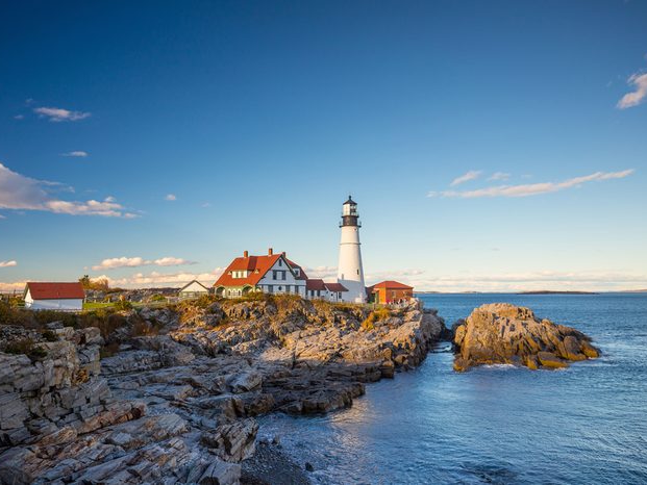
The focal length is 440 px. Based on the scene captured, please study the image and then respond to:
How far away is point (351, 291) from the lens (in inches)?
2417

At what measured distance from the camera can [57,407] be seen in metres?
15.8

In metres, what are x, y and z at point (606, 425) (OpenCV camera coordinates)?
(14.24, 9.21, 21.68)

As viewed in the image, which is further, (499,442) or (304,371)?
(304,371)

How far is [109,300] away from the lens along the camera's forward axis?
53.1 meters

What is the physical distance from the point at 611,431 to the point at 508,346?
18.6m

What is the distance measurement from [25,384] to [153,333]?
74.6 ft

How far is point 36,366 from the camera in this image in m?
15.7

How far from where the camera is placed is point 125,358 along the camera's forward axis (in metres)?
27.3

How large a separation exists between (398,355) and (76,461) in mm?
27787

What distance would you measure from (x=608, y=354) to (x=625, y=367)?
7090 millimetres

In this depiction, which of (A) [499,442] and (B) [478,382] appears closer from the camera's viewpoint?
(A) [499,442]

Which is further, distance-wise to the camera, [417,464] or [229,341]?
[229,341]

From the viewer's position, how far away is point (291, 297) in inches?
1918

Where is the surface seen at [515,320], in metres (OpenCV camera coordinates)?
(18.69, 7.62, 42.39)

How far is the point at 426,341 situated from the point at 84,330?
117ft

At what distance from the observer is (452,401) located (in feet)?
87.5

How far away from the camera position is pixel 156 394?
22.1 metres

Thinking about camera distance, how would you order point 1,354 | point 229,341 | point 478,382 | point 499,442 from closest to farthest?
1. point 1,354
2. point 499,442
3. point 478,382
4. point 229,341

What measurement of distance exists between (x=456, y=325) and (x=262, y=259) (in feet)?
92.7

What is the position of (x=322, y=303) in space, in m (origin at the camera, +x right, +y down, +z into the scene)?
(-0.08, 7.01, 50.34)

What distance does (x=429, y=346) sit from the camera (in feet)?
161

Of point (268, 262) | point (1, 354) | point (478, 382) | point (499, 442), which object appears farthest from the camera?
point (268, 262)
